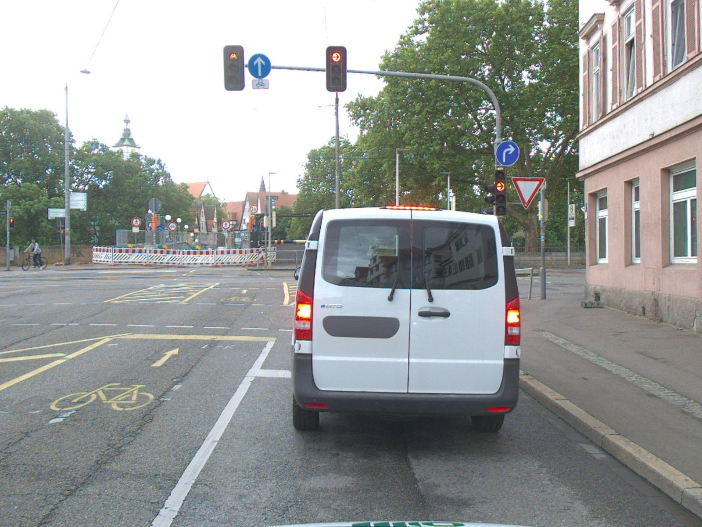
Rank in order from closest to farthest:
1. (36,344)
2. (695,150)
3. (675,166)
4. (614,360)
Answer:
(614,360) < (36,344) < (695,150) < (675,166)

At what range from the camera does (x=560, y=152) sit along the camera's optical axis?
46114mm

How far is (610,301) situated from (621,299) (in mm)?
806

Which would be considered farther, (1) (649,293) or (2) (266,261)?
(2) (266,261)

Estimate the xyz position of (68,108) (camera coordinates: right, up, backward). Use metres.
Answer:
(-18.20, 9.48, -46.11)

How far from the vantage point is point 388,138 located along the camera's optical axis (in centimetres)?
4457

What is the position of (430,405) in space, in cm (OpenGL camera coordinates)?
(60, -102, -535)

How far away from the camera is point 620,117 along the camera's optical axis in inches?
641

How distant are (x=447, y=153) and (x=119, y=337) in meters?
32.7

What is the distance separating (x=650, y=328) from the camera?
13031 millimetres

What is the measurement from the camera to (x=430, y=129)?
1829 inches

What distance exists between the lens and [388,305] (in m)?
5.42

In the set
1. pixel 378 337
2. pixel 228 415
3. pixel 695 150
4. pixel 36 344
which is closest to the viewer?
pixel 378 337

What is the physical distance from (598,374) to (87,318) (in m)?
10.1

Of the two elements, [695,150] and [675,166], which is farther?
[675,166]

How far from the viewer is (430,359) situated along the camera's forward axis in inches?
214

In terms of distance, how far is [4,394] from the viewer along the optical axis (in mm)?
7493

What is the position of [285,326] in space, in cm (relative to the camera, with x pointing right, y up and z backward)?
(-126, -116, -1364)

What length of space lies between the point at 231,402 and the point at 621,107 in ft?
40.6

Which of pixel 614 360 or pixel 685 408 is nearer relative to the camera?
pixel 685 408

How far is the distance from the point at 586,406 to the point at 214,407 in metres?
3.63

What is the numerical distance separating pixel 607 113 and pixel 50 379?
46.1 feet

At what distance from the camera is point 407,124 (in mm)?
42558
